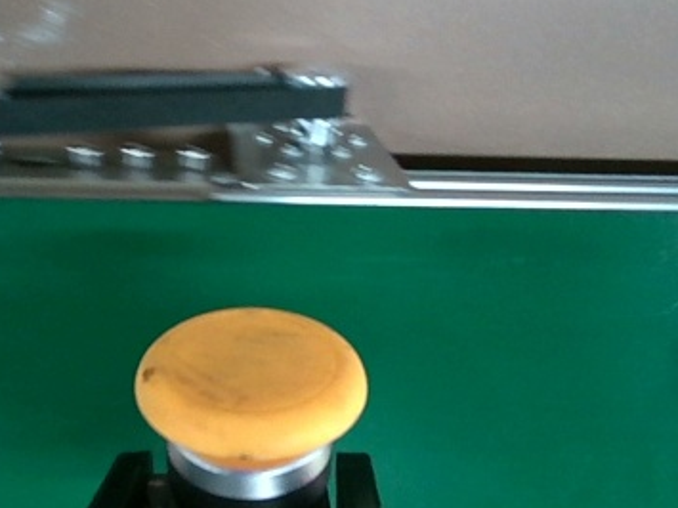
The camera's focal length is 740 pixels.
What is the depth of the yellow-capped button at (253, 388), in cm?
12.3
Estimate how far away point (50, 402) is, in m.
0.22
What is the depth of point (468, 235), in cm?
21.1
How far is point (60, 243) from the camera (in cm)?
19.9
